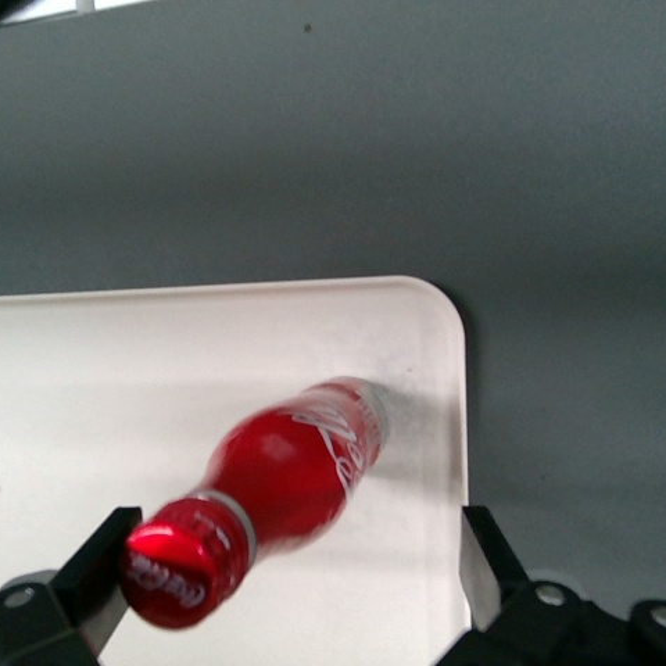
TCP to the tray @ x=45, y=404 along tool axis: 19.2 centimeters
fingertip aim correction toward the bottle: left: 0.4 centimeters / up: 1.0 centimeters
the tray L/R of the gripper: left
